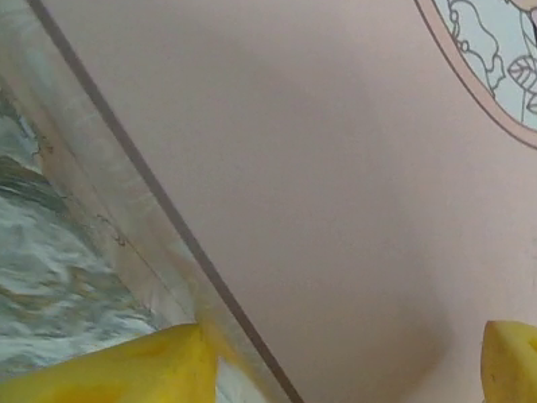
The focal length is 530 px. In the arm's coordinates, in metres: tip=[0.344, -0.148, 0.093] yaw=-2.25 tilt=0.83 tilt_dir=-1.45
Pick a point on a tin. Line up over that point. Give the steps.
Tin: at (308, 99)
Spot straight below the gripper: (347, 352)
Gap right in the picture: about -0.017 m
Gap up in the picture: about 0.042 m
Picture right, in the arm's axes = (cos(yaw), sin(yaw)) = (cos(-2.25), sin(-2.25)) = (-0.628, -0.778)
Picture up, in the arm's axes = (-sin(yaw), cos(yaw)) = (0.778, -0.628)
Move = gap right * picture right + gap up * picture up = -0.017 * (-0.628, -0.778) + 0.042 * (0.778, -0.628) = (0.043, -0.013) m
New position = tip + move = (0.344, -0.148) + (0.043, -0.013) = (0.387, -0.161) m
Length of the move = sqrt(0.043^2 + (-0.013)^2) = 0.045 m
Lined up already (within 0.02 m)? 0.045 >= 0.02, so no
